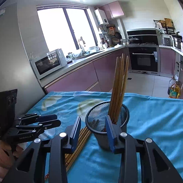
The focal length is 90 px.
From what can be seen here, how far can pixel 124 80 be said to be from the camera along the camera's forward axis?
169 mm

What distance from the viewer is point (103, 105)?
20.3 centimetres

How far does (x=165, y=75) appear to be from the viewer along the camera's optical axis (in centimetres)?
157.3

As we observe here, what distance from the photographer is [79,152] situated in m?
0.19

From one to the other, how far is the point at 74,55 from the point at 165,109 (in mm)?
1621

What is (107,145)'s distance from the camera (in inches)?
6.68

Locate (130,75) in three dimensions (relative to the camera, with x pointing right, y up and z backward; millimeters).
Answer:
(1044, 446, -2132)

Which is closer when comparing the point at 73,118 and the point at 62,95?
the point at 73,118

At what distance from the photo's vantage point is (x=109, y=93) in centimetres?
38.0

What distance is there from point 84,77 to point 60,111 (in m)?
0.75

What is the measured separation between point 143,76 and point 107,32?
5.459 ft

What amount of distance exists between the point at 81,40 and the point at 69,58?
0.41 m

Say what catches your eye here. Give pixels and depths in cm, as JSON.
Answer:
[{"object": "standing chopsticks", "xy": [118, 87], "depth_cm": 17.5}, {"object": "cup", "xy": [99, 117], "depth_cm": 19.9}]

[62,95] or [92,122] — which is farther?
[62,95]

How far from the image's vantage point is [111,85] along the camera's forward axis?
64.54 inches

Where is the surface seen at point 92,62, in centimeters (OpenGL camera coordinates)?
(1.4, 40.2, -116.7)

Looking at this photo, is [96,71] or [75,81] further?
[96,71]

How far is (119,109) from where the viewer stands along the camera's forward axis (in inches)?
6.79
